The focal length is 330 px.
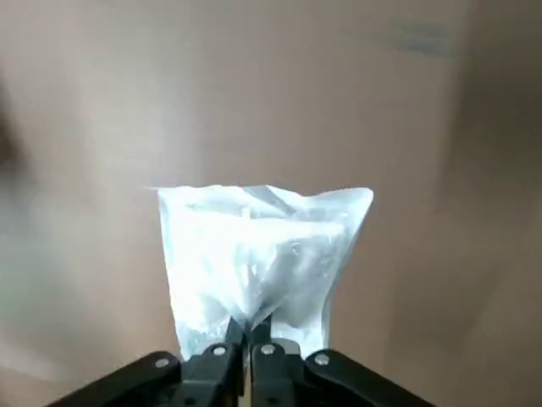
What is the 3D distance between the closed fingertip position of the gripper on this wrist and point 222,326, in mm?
63

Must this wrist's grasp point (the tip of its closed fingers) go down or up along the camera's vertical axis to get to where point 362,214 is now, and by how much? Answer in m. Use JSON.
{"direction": "up", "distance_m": 0.049}

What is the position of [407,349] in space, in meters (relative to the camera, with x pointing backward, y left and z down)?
(-0.347, -0.145, 0.154)

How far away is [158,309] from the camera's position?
42.7 centimetres

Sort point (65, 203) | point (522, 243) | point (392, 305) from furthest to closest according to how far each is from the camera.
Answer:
point (65, 203)
point (392, 305)
point (522, 243)

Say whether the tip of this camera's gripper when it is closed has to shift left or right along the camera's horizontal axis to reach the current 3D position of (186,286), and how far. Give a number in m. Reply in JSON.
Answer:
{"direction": "left", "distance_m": 0.047}

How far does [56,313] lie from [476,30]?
0.61m

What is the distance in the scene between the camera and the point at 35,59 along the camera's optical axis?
0.31 metres

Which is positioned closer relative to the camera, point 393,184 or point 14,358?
point 393,184

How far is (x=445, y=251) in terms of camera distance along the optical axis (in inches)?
11.27

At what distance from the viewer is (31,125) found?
34.7 centimetres

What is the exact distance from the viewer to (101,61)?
293 mm

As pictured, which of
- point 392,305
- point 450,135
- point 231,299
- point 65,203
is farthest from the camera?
point 65,203

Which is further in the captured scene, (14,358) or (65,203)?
(14,358)

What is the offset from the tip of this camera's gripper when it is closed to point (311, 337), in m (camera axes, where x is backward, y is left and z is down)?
(-0.049, -0.033, 0.028)

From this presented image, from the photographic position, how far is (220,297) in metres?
0.20

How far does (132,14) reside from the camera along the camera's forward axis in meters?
0.27

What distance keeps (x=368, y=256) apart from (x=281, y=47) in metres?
0.20

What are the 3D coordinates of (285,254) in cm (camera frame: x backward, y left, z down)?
(-18.2, -0.8, 2.8)

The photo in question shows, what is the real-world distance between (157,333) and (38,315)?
0.725 ft

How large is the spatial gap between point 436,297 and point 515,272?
67mm

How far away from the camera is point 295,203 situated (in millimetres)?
202

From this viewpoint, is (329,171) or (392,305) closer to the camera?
(329,171)

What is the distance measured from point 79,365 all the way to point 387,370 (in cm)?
50.3

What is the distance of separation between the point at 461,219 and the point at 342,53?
0.539 ft

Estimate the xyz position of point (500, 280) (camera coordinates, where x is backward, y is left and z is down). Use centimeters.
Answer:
(-28.5, -20.0, 6.6)

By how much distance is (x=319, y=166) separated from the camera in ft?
0.93
